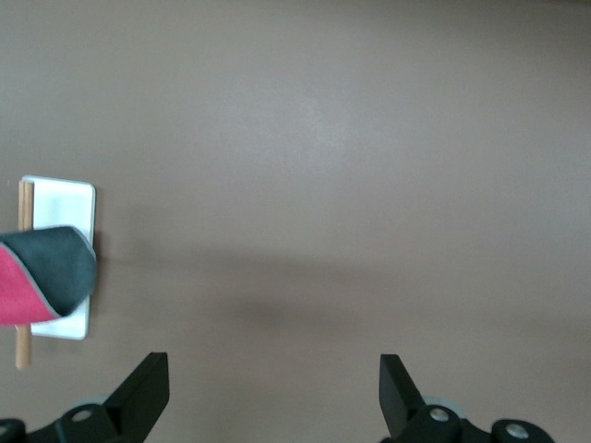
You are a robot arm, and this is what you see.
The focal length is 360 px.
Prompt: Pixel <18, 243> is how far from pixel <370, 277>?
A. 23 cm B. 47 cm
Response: B

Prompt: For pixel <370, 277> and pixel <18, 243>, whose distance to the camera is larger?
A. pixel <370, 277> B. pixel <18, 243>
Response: A

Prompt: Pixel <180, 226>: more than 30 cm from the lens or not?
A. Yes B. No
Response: A

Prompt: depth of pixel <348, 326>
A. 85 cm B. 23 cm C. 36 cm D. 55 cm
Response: D

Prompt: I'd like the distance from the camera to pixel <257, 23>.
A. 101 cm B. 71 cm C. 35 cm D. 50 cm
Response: D

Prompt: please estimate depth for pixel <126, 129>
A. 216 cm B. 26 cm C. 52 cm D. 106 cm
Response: C

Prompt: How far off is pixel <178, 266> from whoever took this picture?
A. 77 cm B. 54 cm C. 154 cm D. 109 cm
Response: B

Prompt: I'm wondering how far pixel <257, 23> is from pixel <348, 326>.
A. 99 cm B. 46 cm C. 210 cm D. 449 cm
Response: B

